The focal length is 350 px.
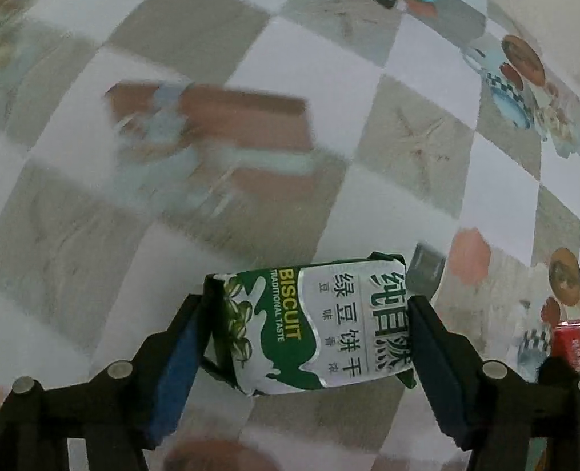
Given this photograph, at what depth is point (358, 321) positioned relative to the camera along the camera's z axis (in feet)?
0.338

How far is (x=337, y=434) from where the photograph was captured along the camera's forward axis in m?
0.136

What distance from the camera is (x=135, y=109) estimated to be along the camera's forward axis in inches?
5.21

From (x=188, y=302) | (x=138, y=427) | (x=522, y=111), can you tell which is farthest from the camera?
(x=522, y=111)

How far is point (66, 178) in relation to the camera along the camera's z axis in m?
0.121

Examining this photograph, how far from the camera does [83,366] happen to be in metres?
0.114

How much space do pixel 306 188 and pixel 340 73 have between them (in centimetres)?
6.5

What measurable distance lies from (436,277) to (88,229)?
6.13 inches

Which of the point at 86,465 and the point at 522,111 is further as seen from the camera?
the point at 522,111

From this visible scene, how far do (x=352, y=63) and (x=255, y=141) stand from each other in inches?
2.76

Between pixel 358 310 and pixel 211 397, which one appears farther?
pixel 211 397

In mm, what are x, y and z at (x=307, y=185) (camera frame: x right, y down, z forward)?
(7, -21, 147)

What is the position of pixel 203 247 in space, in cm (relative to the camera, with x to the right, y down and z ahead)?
(-3.3, 0.5, 13.3)

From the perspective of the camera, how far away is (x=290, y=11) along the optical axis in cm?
15.8

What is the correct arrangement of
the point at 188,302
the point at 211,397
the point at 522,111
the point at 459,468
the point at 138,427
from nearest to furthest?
the point at 138,427 → the point at 188,302 → the point at 211,397 → the point at 459,468 → the point at 522,111

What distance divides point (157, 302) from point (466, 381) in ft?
0.354

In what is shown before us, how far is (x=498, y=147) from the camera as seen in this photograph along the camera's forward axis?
0.598ft

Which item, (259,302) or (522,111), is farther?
(522,111)

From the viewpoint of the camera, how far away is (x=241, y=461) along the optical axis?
4.92 inches

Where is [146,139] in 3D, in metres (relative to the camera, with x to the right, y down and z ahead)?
(-0.059, -0.039, 0.132)

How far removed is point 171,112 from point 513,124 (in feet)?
0.680

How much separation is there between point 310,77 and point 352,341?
120mm

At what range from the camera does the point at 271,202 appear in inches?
5.61
